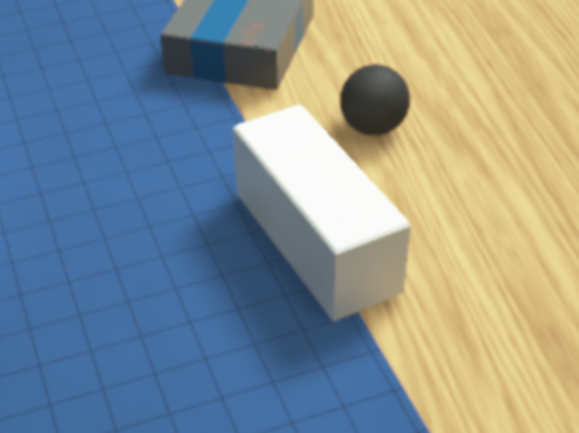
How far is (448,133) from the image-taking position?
22.69 inches

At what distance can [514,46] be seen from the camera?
0.642 m

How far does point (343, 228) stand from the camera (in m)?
0.445

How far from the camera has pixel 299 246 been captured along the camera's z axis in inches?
18.61

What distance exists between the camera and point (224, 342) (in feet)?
1.500

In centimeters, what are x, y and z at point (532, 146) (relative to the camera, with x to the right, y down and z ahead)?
(13.6, -3.9, 56.7)

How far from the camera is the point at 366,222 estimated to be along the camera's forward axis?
448mm

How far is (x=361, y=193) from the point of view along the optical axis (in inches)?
18.21

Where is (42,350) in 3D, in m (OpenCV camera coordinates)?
(-0.114, 0.062, 0.455)

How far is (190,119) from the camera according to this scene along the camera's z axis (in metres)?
0.585

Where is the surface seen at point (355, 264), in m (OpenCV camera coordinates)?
(0.030, 0.022, 0.446)

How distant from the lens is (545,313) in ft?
1.550
